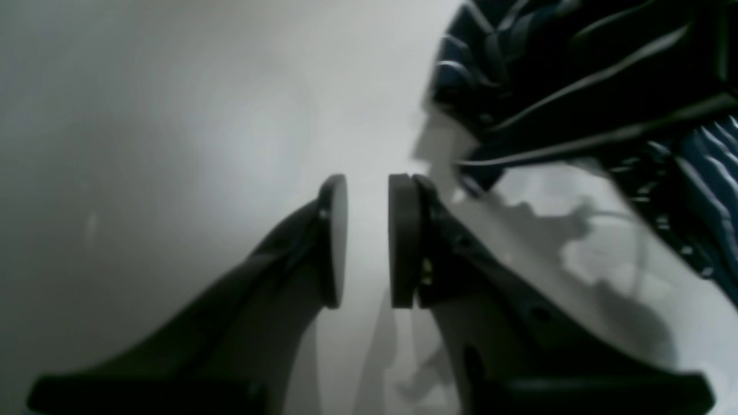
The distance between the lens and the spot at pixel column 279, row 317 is 7.6cm.
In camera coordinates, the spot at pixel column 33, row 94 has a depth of 21.1cm.
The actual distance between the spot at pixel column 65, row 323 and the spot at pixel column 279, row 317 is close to 21.0cm.
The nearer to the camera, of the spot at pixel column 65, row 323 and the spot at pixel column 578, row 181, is the spot at pixel column 65, row 323.
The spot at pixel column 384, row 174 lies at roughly 23.3cm from the camera.
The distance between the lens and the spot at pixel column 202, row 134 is 22.5cm.
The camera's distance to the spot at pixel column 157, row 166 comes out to 21.7cm.
